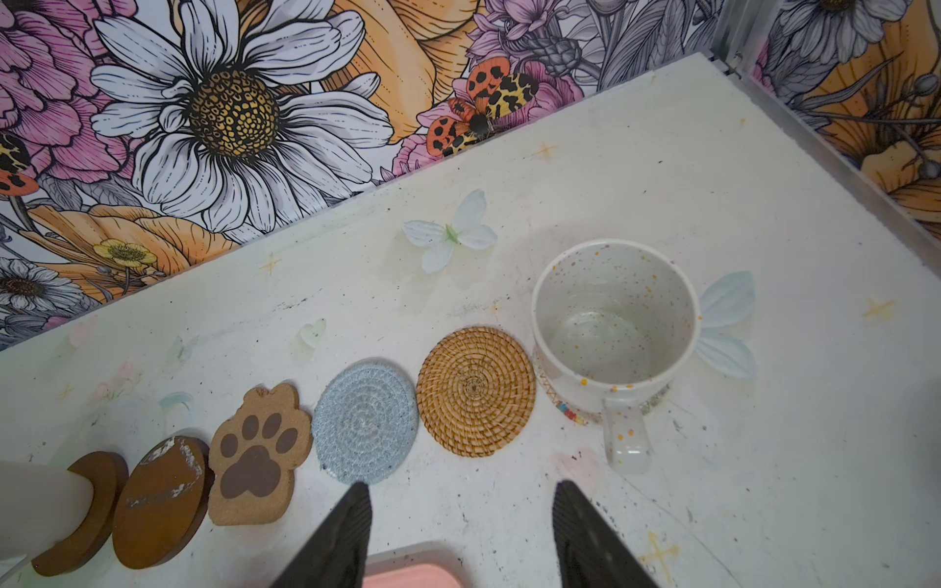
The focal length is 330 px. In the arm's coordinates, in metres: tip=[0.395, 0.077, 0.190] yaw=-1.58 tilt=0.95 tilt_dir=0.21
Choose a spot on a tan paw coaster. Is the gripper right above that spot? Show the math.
Tan paw coaster: at (262, 442)
Spot straight below the gripper: (531, 487)
Offset right in the image ≈ -0.257 m
Offset up in the image ≈ 0.033 m
Image right, in the arm's axes = (cos(yaw), sin(yaw)) = (cos(-1.58), sin(-1.58)) = (-0.009, -1.000)
Image up, in the arm's axes = (-sin(yaw), cos(yaw)) = (1.000, -0.009)
Move = offset right × image right + offset up × image up = -0.257 × (-0.009, -1.000) + 0.033 × (1.000, -0.009) = (0.035, 0.257) m
New position = tip + move = (0.395, 0.077) + (0.035, 0.257) = (0.430, 0.334) m
Length of the move = √(0.035² + 0.257²) = 0.259 m
Lined up (within 0.02 m)? 0.259 ≥ 0.02, so no
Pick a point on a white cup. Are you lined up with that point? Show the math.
White cup: at (615, 303)
Spot straight below the gripper: (531, 487)
Offset right in the image ≈ 0.078 m
Offset up in the image ≈ 0.122 m
Image right, in the arm's axes = (cos(yaw), sin(yaw)) = (cos(-1.58), sin(-1.58)) = (-0.009, -1.000)
Image up, in the arm's axes = (-sin(yaw), cos(yaw)) = (1.000, -0.009)
Move = offset right × image right + offset up × image up = 0.078 × (-0.009, -1.000) + 0.122 × (1.000, -0.009) = (0.121, -0.079) m
New position = tip + move = (0.395, 0.077) + (0.121, -0.079) = (0.516, -0.002) m
Length of the move = √(0.121² + (-0.079)²) = 0.145 m
Lined up (within 0.02 m)? 0.145 ≥ 0.02, so no
